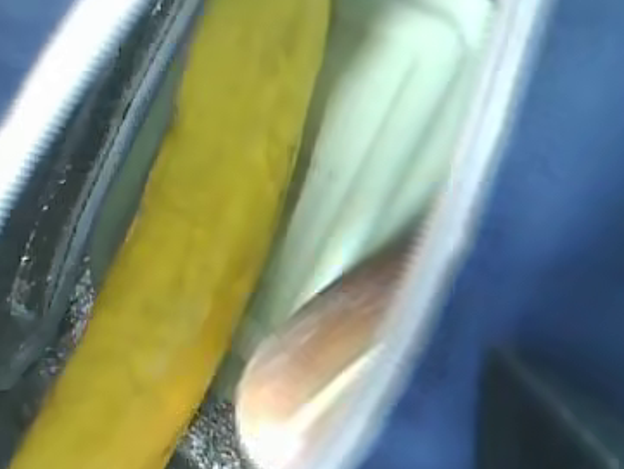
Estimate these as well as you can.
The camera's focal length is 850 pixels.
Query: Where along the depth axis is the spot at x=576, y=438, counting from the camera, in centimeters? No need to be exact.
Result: Roughly 10 cm
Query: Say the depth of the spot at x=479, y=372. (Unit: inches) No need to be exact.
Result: Roughly 5 in
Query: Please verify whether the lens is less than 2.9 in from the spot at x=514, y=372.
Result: No
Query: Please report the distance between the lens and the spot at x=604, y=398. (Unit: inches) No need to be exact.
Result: Roughly 4 in
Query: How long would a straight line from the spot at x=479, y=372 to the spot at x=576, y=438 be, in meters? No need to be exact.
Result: Roughly 0.02 m
